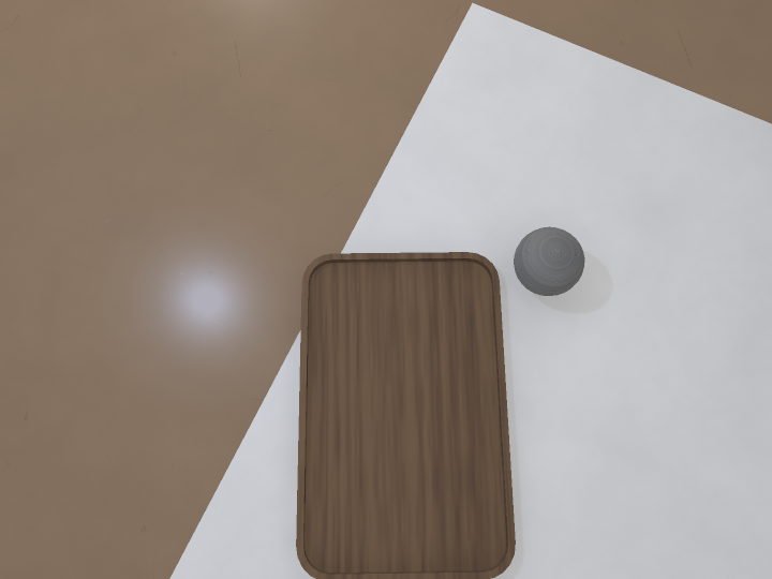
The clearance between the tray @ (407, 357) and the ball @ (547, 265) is 1.2cm.
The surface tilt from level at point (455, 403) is 0 deg.
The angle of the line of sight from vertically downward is 15 deg.
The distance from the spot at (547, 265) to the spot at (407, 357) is 11.4cm.
